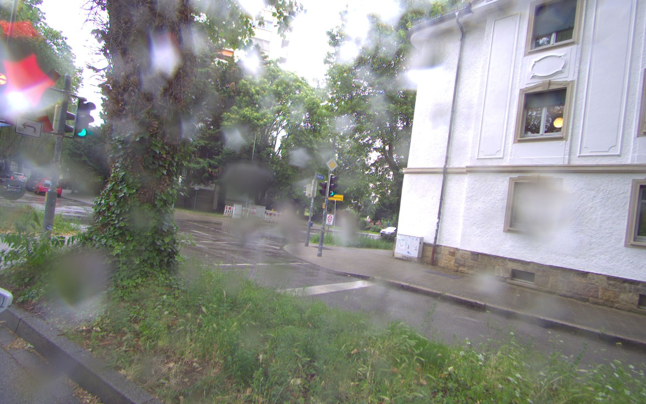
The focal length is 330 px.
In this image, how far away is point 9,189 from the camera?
959cm

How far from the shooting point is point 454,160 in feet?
43.9

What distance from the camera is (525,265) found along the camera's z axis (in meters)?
10.8

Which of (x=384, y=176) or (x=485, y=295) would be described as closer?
(x=485, y=295)

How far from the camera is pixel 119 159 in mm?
31996

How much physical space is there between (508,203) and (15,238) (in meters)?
13.9

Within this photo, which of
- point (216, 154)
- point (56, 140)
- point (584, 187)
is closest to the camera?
point (56, 140)

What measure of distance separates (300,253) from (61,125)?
8748 millimetres

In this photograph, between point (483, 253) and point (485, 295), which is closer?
point (485, 295)

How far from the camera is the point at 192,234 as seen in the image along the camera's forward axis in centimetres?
1427

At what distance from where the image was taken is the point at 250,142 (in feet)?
109

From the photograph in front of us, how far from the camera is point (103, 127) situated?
111 feet

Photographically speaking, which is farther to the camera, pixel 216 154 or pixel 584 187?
pixel 216 154

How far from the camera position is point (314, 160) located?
119ft

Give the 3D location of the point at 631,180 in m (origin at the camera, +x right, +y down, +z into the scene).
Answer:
(8.52, -0.81, 9.23)

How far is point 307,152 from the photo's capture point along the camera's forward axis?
39.1 m

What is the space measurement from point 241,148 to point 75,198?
2706cm

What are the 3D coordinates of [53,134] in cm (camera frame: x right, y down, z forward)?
(-550, -149, 674)

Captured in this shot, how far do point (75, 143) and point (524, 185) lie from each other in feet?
41.9

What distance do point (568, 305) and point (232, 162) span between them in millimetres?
28905

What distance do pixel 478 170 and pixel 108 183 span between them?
43085mm

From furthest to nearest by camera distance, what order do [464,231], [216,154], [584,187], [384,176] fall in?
[216,154], [384,176], [464,231], [584,187]

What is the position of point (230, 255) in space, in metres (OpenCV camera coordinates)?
(-2.84, 1.29, 10.04)
